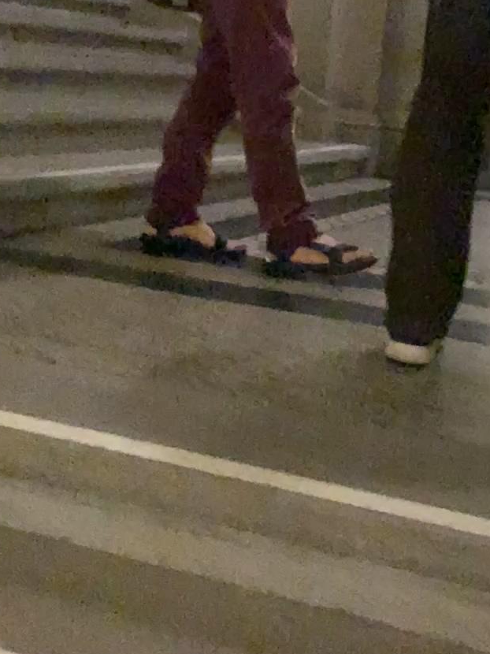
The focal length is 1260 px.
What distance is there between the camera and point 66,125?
4112 mm

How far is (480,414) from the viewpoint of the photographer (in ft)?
6.47

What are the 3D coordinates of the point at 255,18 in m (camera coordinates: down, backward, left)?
(-0.75, -3.04, -0.03)

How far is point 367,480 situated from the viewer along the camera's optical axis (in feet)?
5.32

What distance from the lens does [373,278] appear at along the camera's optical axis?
2.97 m

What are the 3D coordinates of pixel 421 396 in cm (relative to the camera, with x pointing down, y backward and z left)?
(11, -205, -28)

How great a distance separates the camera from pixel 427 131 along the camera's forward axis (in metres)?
2.30

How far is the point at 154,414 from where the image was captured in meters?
1.83

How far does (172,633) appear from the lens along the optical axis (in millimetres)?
1506

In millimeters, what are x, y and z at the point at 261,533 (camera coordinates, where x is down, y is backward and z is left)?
(258, -1616, -21)

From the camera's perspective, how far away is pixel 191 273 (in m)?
2.95

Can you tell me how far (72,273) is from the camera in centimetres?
283
